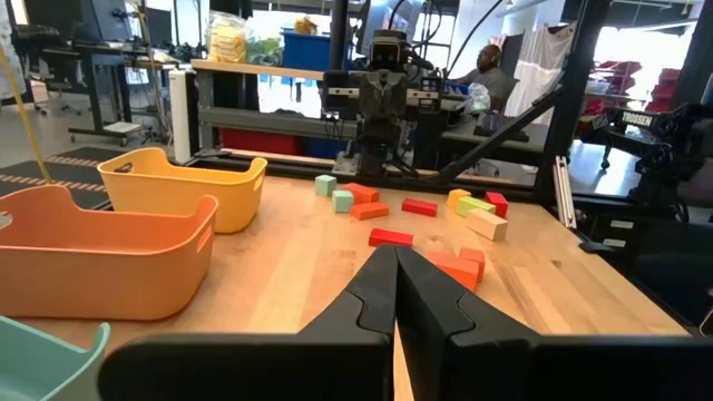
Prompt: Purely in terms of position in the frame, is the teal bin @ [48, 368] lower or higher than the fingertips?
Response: lower

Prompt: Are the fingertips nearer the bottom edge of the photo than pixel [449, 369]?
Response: no

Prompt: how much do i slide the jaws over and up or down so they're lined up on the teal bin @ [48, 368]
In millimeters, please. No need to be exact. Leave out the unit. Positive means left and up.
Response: [212, -124]

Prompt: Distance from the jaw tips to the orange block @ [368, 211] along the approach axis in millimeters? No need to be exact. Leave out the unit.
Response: 411

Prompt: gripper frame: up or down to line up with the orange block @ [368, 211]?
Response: down

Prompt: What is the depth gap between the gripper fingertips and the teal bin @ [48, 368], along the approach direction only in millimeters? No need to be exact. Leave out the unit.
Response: 84

